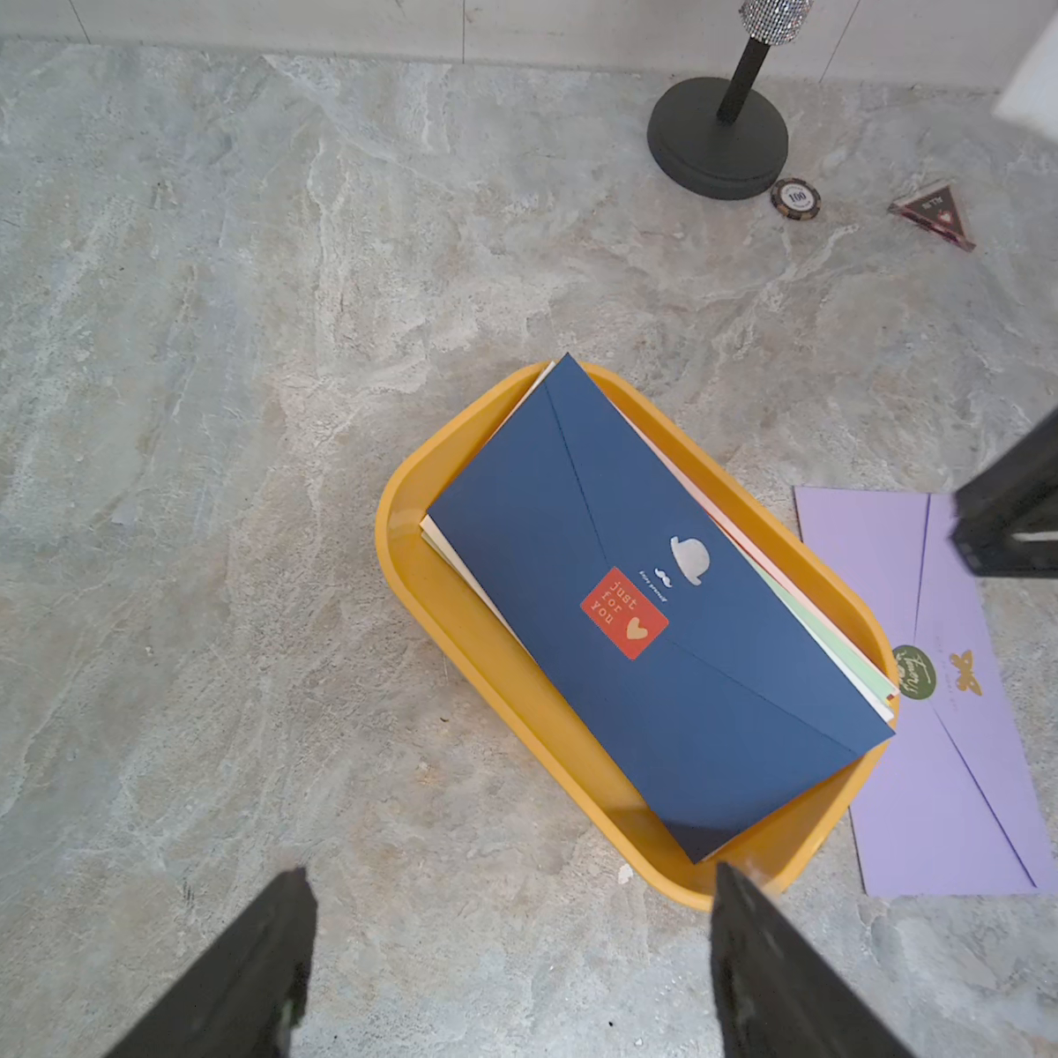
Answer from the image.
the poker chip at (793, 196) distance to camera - 17.9 inches
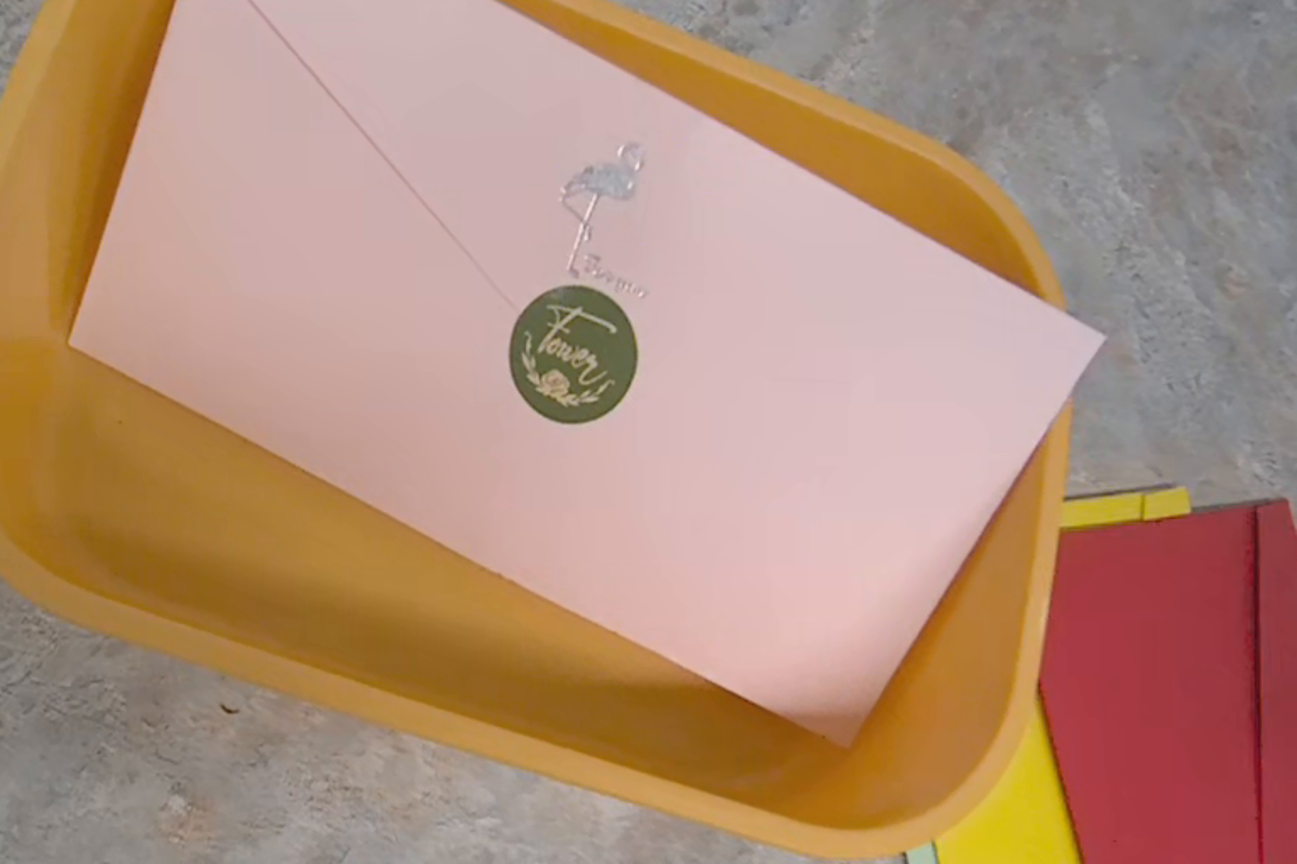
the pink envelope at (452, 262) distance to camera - 10.3 inches
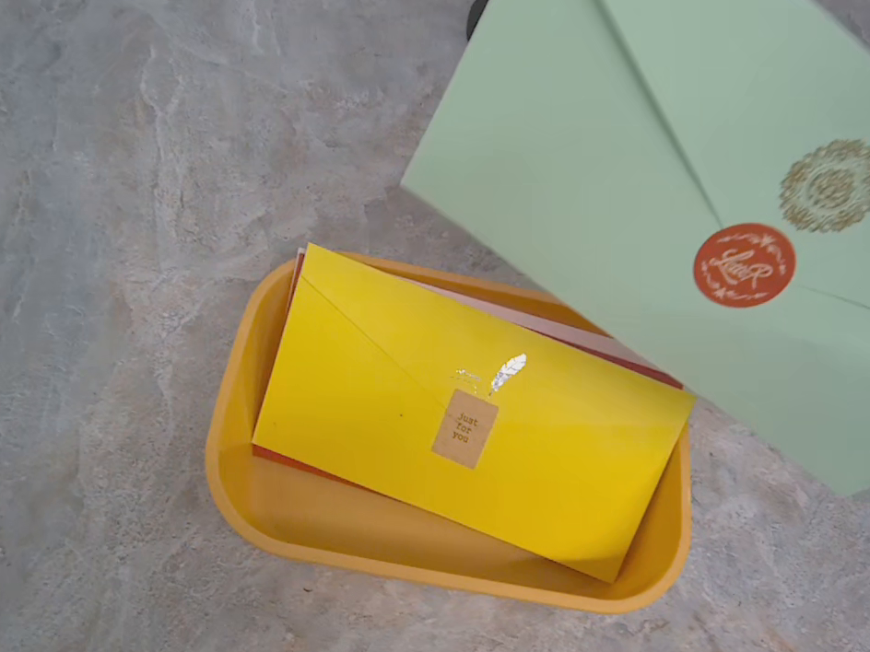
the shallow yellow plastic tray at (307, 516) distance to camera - 13.5 inches
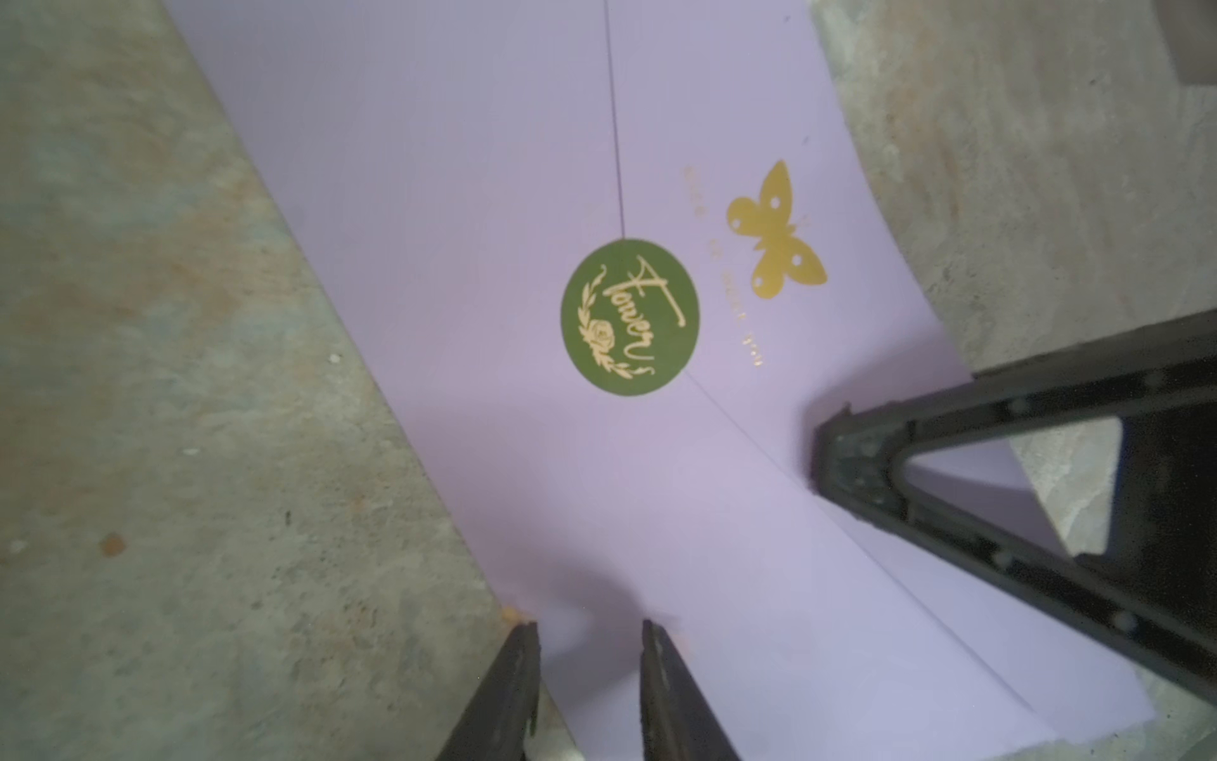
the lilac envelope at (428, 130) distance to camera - 3.2 inches
